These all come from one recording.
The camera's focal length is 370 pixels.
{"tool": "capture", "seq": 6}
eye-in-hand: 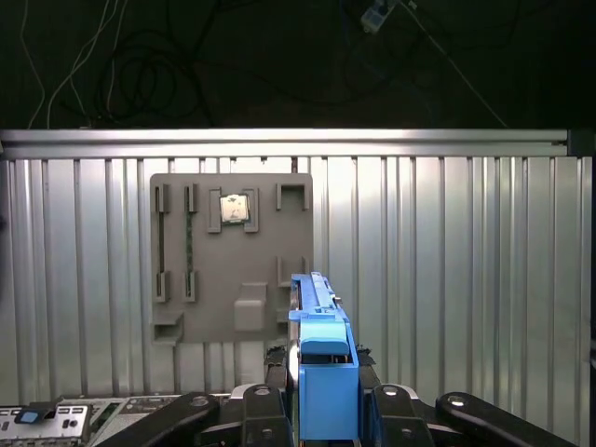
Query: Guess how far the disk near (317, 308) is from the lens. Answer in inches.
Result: About 6.4 in.
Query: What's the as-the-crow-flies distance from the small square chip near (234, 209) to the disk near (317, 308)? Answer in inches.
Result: About 12.3 in.
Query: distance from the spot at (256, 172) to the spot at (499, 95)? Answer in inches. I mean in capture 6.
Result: About 48.8 in.
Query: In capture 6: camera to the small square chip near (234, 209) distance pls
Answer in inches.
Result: About 18.0 in.
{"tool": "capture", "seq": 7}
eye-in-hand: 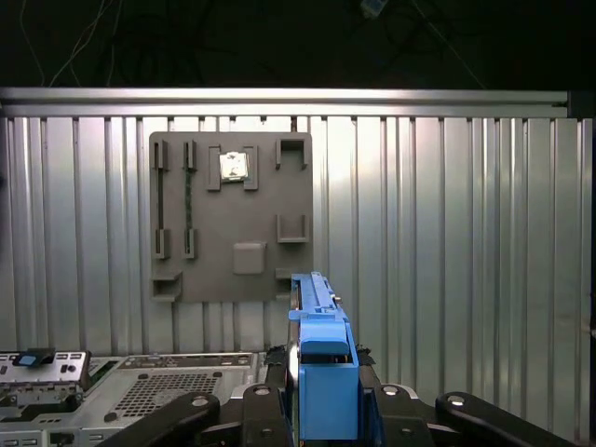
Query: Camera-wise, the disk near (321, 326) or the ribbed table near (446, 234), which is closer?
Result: The disk.
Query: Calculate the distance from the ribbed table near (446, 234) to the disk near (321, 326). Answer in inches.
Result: About 16.0 in.
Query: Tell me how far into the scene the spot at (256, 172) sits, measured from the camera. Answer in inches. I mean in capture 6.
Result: About 18.7 in.
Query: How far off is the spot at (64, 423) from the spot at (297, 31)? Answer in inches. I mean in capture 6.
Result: About 50.5 in.
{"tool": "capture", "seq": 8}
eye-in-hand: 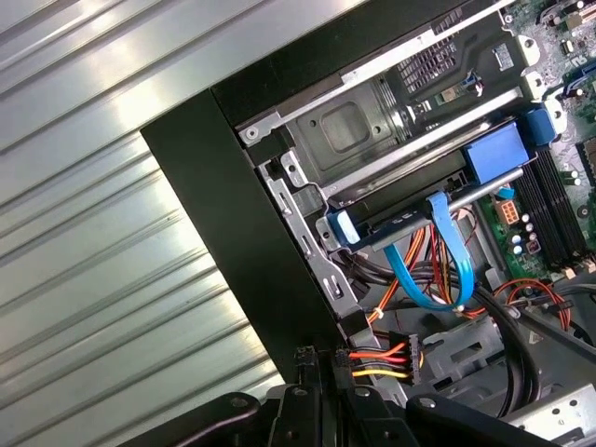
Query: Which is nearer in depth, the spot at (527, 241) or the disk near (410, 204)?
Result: The disk near (410, 204).
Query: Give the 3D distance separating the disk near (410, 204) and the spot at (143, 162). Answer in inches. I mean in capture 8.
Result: About 9.7 in.
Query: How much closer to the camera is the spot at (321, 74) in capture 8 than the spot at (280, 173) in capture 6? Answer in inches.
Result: 12.5 in.
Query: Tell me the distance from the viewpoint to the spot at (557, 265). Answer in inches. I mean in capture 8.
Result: About 13.0 in.
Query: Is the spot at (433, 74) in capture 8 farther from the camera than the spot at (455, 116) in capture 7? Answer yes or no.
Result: No.
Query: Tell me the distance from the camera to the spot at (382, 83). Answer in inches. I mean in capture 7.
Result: About 50.5 in.
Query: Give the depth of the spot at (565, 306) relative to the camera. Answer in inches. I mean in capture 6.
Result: About 20.0 in.
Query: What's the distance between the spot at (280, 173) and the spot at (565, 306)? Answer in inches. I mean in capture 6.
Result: About 17.2 in.
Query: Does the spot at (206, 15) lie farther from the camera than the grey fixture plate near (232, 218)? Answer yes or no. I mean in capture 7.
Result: Yes.
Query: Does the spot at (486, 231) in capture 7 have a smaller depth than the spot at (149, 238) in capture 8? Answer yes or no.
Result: No.
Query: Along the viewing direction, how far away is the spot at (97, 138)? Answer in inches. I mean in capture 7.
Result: About 18.2 in.
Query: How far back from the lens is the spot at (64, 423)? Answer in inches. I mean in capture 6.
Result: About 13.6 in.
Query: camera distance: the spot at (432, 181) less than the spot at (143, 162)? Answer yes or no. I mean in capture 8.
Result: Yes.
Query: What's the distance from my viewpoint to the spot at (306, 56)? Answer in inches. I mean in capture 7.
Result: About 49.6 in.
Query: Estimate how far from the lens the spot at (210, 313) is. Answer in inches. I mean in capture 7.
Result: About 18.9 in.
